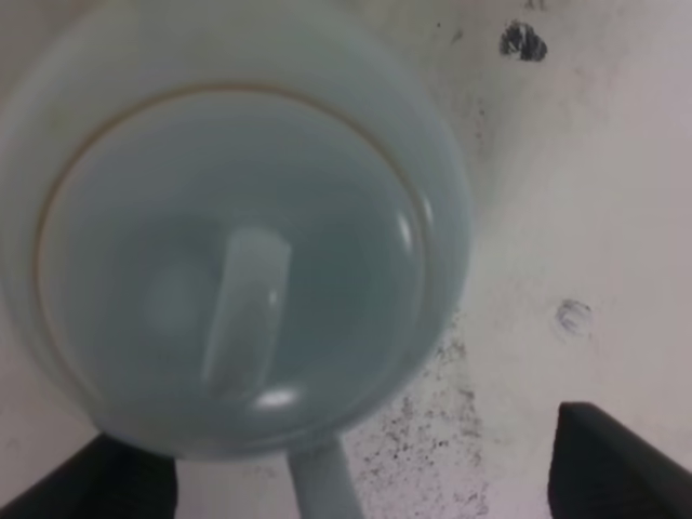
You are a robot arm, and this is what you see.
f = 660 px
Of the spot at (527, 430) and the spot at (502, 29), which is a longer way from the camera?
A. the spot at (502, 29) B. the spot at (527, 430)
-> B.
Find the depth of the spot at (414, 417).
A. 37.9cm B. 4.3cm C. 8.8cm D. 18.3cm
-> D.
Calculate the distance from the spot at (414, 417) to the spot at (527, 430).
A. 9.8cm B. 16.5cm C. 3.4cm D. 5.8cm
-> C.
